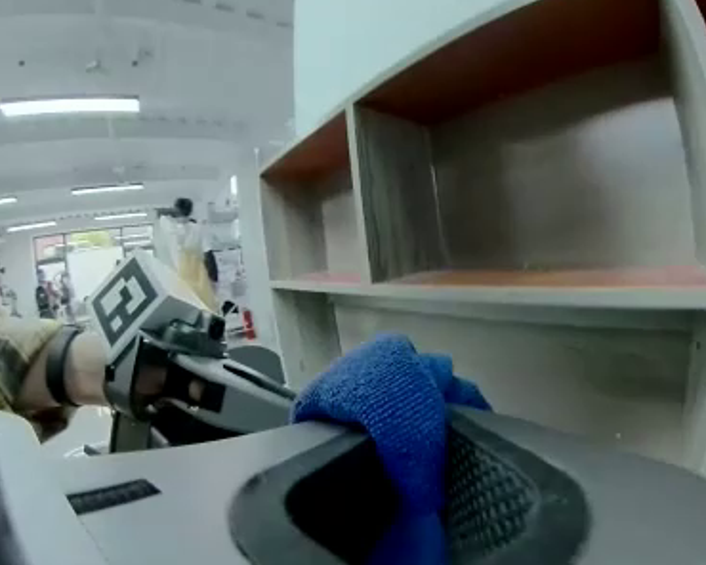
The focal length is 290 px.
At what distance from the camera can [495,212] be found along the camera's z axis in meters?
0.31

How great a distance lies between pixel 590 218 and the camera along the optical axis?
22.2cm

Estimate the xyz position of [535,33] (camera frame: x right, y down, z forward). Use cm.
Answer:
(13.8, -20.2, 15.1)

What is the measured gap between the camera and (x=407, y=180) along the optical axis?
342mm

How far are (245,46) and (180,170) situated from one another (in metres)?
2.66

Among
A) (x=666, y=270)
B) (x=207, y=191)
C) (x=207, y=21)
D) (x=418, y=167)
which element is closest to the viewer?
(x=666, y=270)

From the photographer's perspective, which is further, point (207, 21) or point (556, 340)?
point (207, 21)

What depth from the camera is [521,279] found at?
0.699 ft

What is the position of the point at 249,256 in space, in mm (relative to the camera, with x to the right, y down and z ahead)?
(-1415, -331, 3929)

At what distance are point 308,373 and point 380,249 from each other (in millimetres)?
396

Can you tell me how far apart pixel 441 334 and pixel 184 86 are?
10.964 feet

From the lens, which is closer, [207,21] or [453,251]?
[453,251]

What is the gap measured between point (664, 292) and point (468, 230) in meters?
0.26

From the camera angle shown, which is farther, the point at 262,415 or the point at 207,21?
the point at 207,21

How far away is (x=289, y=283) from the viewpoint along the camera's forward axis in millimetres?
491

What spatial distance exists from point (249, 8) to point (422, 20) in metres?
2.20

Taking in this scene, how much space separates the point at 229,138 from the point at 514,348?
412.0cm

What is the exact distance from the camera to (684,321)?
153 mm

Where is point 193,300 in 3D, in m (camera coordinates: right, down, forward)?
(-0.145, 0.018, 0.257)

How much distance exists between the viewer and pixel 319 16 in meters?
0.53

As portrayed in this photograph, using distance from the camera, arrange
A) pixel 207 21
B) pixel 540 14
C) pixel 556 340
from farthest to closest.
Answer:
pixel 207 21 > pixel 556 340 > pixel 540 14

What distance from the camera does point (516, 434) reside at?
73mm

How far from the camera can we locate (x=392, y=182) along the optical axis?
32.7 centimetres
